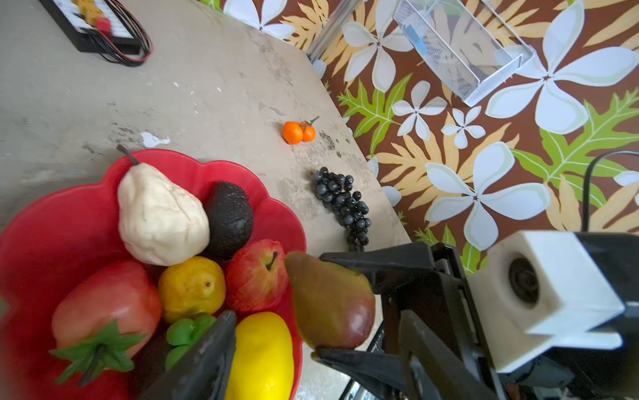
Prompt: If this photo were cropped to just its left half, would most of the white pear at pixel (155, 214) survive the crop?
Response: Yes

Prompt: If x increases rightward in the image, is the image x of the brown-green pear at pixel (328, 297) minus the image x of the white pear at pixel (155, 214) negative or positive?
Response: Positive

